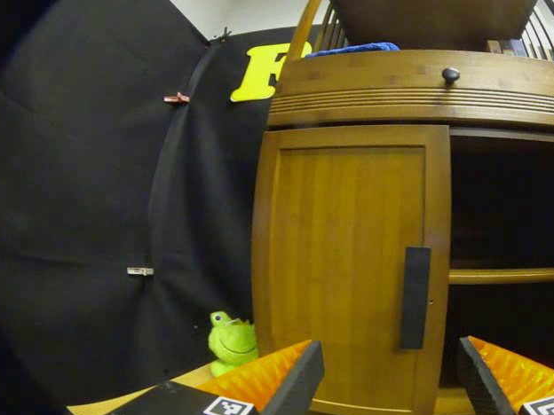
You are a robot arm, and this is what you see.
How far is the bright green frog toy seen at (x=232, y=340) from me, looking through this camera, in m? 0.548
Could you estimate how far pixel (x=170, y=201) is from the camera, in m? 1.042
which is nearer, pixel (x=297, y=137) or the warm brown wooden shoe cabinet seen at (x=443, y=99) warm brown wooden shoe cabinet seen at (x=443, y=99)
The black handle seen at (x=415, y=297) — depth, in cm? 28.9
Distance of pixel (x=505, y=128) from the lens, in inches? 11.2
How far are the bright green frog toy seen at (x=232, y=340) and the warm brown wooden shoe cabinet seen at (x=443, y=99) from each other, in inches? 25.1
